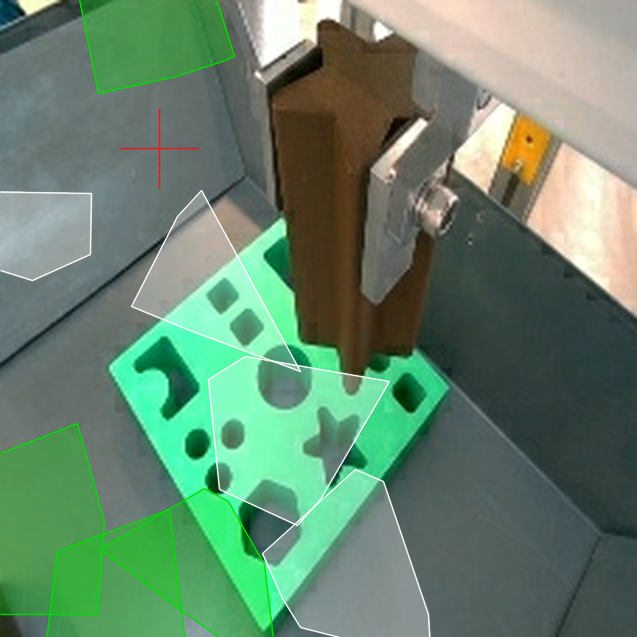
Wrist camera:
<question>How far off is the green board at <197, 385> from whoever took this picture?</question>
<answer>around 41.7 centimetres</answer>
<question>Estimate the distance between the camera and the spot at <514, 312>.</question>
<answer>around 39.4 centimetres</answer>
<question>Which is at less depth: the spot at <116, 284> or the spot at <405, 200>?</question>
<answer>the spot at <405, 200></answer>
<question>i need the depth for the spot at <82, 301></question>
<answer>around 49.6 centimetres</answer>
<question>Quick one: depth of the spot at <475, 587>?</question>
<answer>around 39.1 centimetres</answer>
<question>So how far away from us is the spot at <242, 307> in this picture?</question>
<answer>around 44.6 centimetres</answer>
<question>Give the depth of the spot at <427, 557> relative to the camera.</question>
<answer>around 40.0 centimetres</answer>
